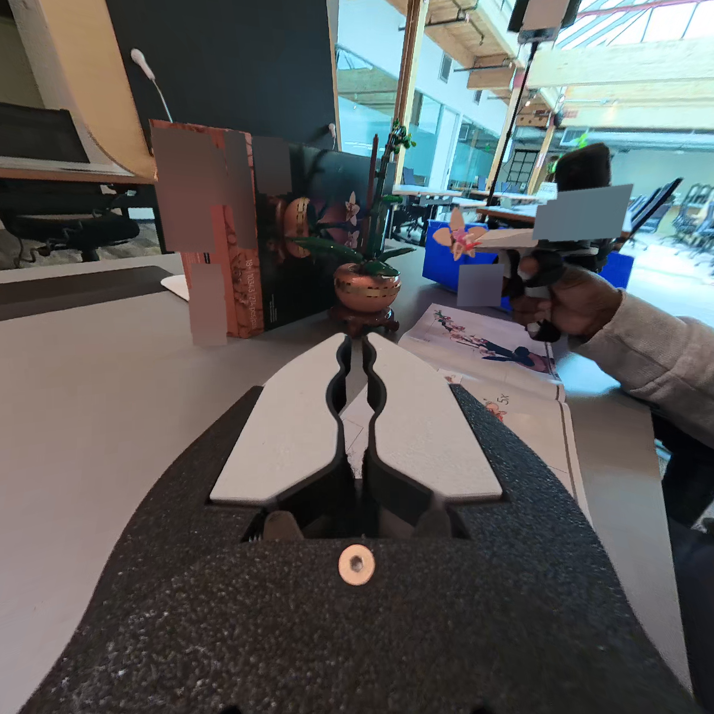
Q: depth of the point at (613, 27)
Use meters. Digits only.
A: 4.38
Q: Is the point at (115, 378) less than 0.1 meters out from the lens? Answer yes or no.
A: no
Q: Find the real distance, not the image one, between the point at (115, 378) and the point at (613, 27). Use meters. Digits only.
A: 7.48
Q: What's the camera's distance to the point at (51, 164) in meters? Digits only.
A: 1.35
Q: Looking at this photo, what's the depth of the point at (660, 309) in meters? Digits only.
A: 0.29
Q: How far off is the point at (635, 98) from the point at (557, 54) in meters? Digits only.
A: 1.41
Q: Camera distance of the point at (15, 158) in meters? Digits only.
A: 1.51
